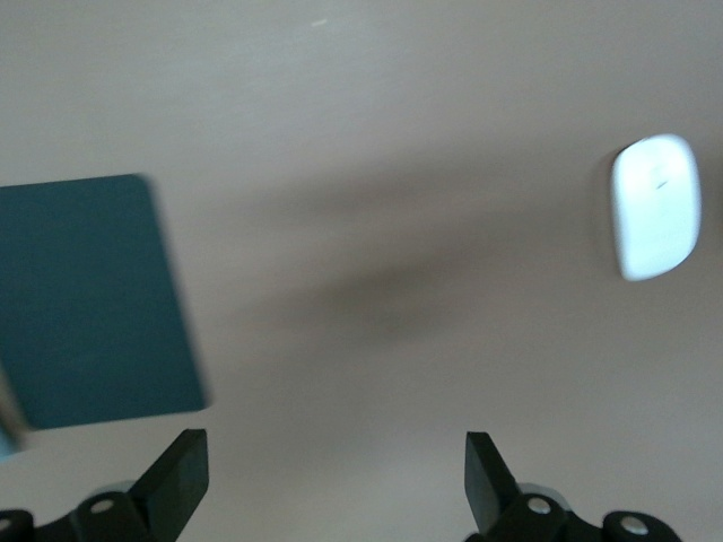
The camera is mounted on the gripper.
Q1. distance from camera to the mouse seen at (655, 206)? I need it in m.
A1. 0.332m

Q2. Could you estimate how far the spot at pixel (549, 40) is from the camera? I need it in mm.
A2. 304mm

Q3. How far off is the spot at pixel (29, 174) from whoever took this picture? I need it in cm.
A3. 31.2cm

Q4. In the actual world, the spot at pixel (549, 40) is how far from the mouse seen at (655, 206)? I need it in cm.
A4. 14.8cm

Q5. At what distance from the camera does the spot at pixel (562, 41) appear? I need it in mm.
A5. 305mm

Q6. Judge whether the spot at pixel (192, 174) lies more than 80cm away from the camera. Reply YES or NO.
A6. NO

